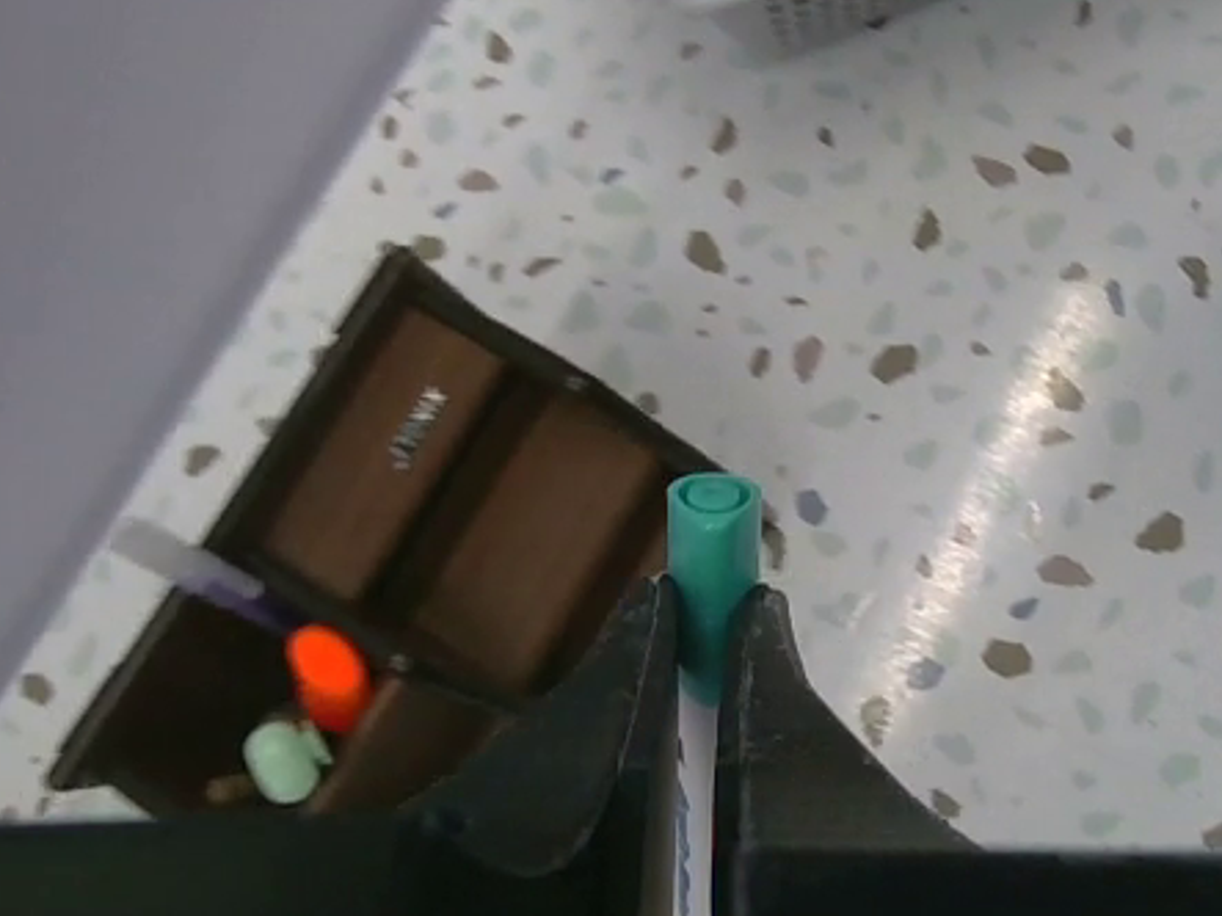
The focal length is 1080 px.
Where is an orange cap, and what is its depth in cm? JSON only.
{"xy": [329, 671], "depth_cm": 32.1}
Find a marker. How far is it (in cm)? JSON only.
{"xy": [710, 506], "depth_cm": 13.7}
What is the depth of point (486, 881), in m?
0.04
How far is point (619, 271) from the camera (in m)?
0.49
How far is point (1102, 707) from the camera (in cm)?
40.7
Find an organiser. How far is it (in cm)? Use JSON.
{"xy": [453, 503], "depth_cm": 37.1}
